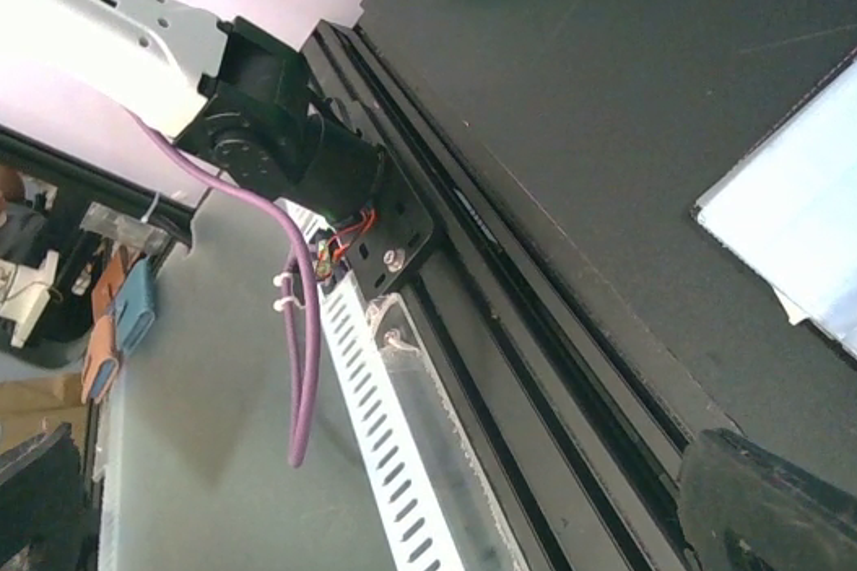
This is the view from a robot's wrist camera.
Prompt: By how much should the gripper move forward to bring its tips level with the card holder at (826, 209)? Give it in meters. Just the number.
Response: 0.126

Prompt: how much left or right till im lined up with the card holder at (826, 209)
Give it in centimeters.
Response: right 15.0

